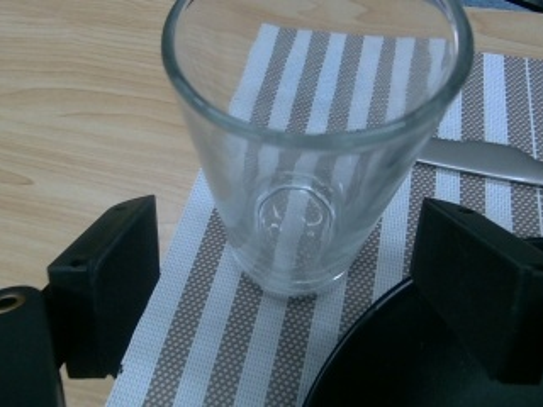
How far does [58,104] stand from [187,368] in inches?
6.91

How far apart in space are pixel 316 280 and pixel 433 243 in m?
0.055

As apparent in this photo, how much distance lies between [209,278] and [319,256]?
2.55 inches

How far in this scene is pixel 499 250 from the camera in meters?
0.074

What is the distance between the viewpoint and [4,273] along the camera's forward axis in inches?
6.54

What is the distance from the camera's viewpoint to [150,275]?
0.303ft

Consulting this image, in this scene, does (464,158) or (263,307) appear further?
(464,158)

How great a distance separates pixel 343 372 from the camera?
0.124 m

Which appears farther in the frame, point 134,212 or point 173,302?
point 173,302

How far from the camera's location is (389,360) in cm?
13.2

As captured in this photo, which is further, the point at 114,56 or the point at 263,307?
the point at 114,56

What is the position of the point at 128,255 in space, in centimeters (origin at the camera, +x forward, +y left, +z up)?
(7.9, 3.2, -1.1)

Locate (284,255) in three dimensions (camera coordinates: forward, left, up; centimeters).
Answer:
(11.7, -0.4, -1.6)

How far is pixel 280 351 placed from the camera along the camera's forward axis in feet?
0.487

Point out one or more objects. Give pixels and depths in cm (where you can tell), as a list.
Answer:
- upright glass (314, 144)
- striped placemat (246, 340): 15.1 cm

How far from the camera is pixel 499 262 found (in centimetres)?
7.3

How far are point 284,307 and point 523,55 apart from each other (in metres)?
0.206

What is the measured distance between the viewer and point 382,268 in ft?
0.538
